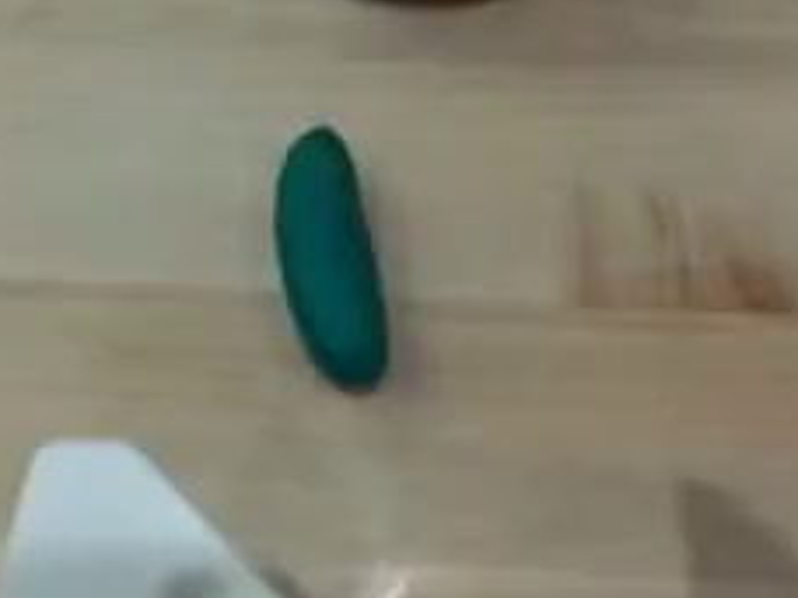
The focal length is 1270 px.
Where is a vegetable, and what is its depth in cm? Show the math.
Position in the image: (330, 260)
Opposite edges: (301, 132), (352, 390)
Apparent size = sqrt((352 - 301)^2 + (390 - 132)^2) = 263 px
Physical size: about 9.0 cm
Distance from the camera = focal length * physical size / apparent size = 1270 * 9.0 / 263 = 43.5 cm
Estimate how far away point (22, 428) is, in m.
0.429
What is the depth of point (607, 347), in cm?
43.4
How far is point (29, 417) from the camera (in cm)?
43.1
